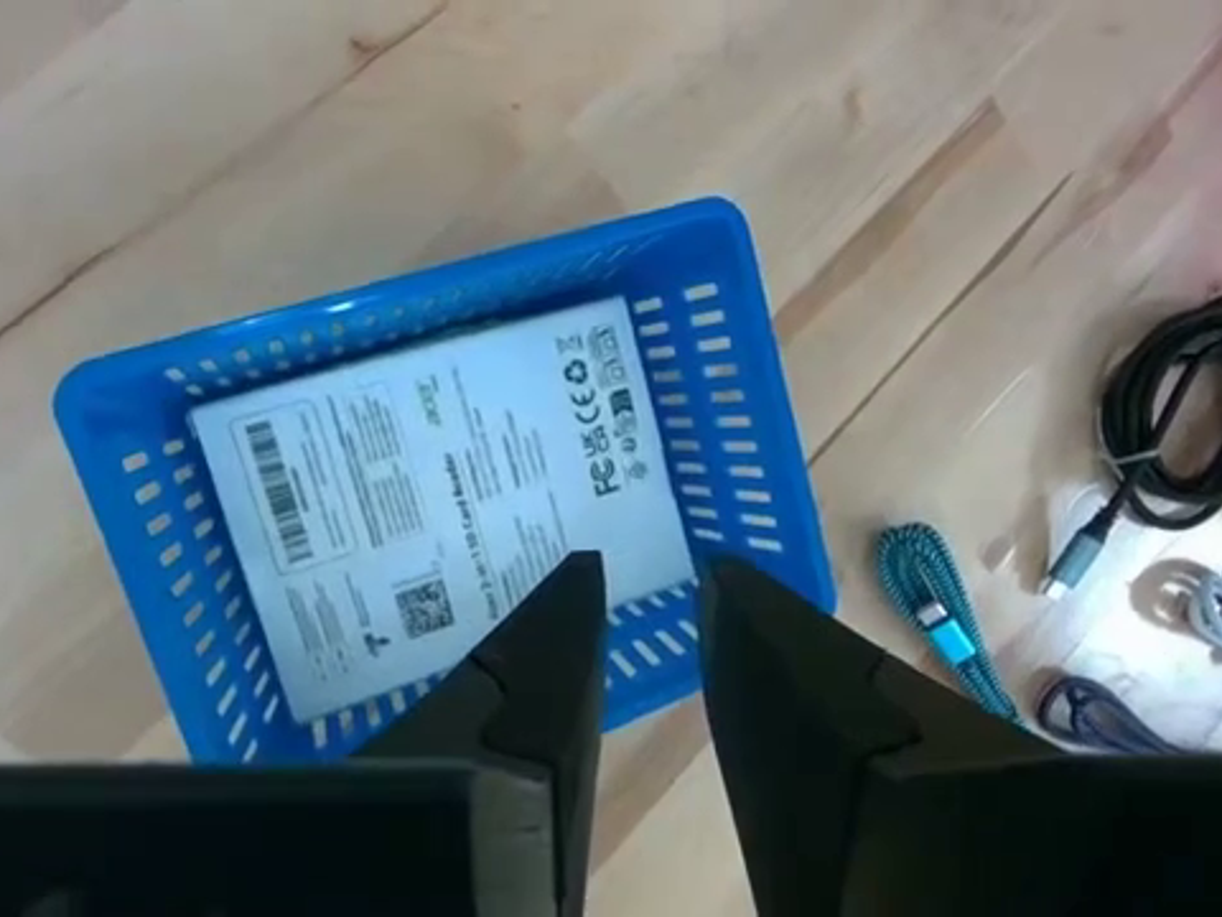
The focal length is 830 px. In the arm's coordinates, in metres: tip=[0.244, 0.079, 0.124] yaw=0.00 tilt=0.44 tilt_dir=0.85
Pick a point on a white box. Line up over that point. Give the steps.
White box: at (454, 513)
Where the gripper would land: (495, 501)
Gap right in the picture ≈ -0.012 m
Gap up in the picture ≈ -0.003 m
Picture right, in the arm's axes = (cos(yaw), sin(yaw)) = (cos(0.00), sin(0.00)) = (1.000, 0.000)
Picture up, in the arm's axes = (-sin(yaw), cos(yaw)) = (0.000, 1.000)
Move = gap right · picture right + gap up · picture up = -0.012 · (1.000, 0.000) + (-0.003) · (0.000, 1.000) = (-0.012, -0.003) m
Target = tip + move = (0.244, 0.079) + (-0.012, -0.003) = (0.232, 0.076) m
Length of the move = √((-0.012)² + (-0.003)²) = 0.012 m
Lined up to begin with (within 0.02 m)? 0.012 < 0.02, so yes
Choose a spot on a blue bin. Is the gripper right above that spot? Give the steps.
Blue bin: at (123, 411)
Where the gripper would land: (495, 501)
Gap right in the picture ≈ -0.087 m
Gap up in the picture ≈ 0.024 m
Picture right, in the arm's axes = (cos(yaw), sin(yaw)) = (cos(0.00), sin(0.00)) = (1.000, 0.000)
Picture up, in the arm's axes = (-sin(yaw), cos(yaw)) = (0.000, 1.000)
Move = gap right · picture right + gap up · picture up = -0.087 · (1.000, 0.000) + 0.024 · (0.000, 1.000) = (-0.087, 0.024) m
Target = tip + move = (0.244, 0.079) + (-0.087, 0.024) = (0.157, 0.103) m
Length of the move = √((-0.087)² + 0.024²) = 0.090 m
Lined up (within 0.02 m)? 0.090 ≥ 0.02, so no
